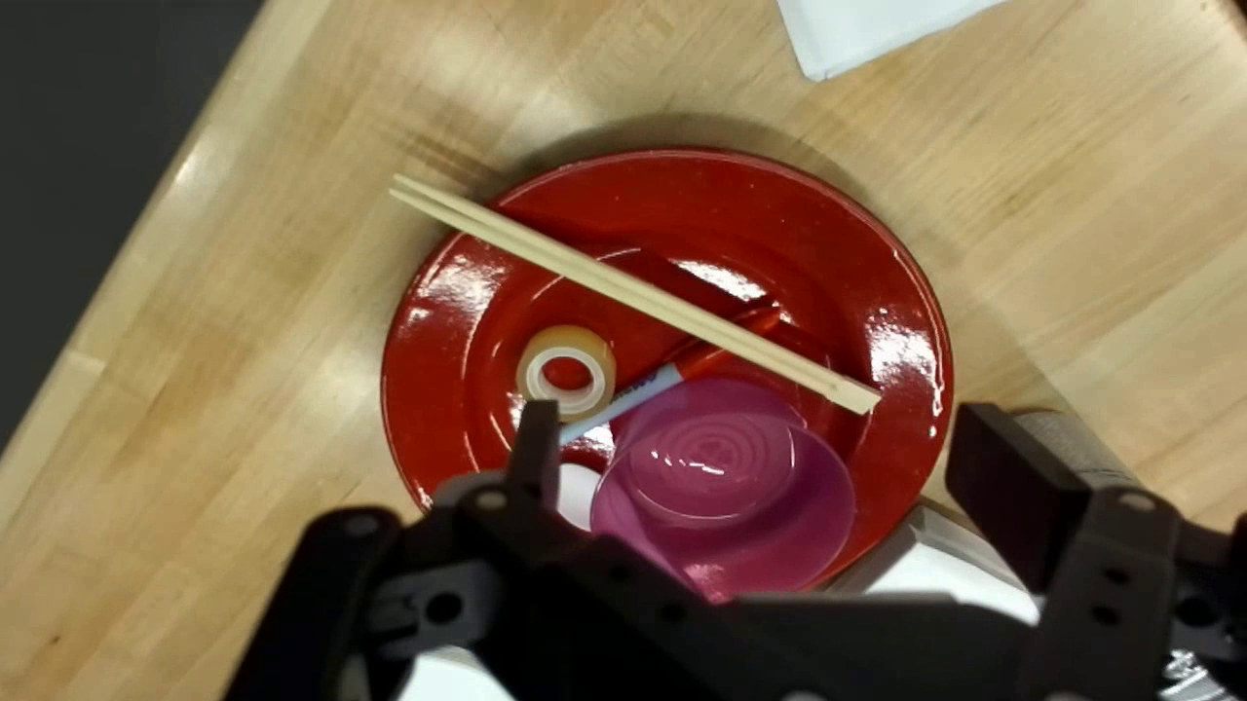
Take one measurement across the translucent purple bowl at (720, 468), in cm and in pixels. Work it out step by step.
True size ≈ 11.9 cm
Edges: (621, 426), (841, 548)
Size in pixels = √((841 - 621)² + (548 - 426)²) = 252 px
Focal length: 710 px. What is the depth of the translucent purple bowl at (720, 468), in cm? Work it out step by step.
Depth = focal length · true size / size in pixels = 710 · 11.9 / 252 = 33.5 cm
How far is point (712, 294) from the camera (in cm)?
31.7
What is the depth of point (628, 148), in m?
0.272
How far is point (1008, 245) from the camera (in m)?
0.308
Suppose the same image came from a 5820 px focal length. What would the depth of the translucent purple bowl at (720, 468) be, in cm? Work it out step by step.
Depth = focal length · true size / size in pixels = 5820 · 11.9 / 252 = 274.8 cm
